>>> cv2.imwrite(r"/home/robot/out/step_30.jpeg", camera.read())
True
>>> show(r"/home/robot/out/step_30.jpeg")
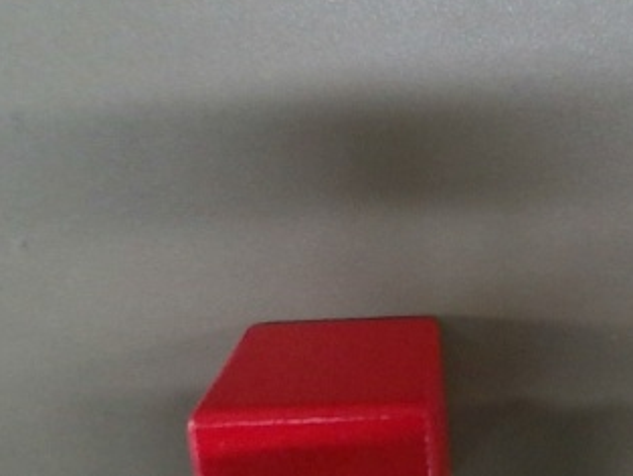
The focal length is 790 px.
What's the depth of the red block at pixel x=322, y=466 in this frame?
15.3 cm
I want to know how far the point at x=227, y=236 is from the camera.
19.8 cm
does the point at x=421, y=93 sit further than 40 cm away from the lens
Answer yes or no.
No
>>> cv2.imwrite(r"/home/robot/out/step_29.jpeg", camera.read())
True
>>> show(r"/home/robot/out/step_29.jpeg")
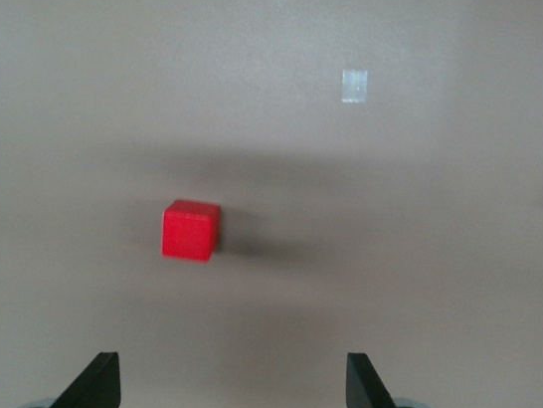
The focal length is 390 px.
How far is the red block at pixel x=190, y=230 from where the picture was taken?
37.2 cm
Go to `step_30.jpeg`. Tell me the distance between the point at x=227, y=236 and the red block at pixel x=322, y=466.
6.7 cm
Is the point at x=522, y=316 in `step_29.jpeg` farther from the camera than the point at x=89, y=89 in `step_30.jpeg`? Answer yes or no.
Yes
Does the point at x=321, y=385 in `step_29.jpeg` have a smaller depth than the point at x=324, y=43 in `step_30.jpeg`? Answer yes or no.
No
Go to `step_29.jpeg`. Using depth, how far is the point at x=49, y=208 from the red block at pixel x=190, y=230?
18.2 cm
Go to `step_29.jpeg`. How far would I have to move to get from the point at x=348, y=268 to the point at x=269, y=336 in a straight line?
12.7 cm
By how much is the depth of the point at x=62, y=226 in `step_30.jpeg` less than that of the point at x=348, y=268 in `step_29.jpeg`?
22.7 cm
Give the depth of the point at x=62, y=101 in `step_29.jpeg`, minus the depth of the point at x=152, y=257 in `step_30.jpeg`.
19.3 cm
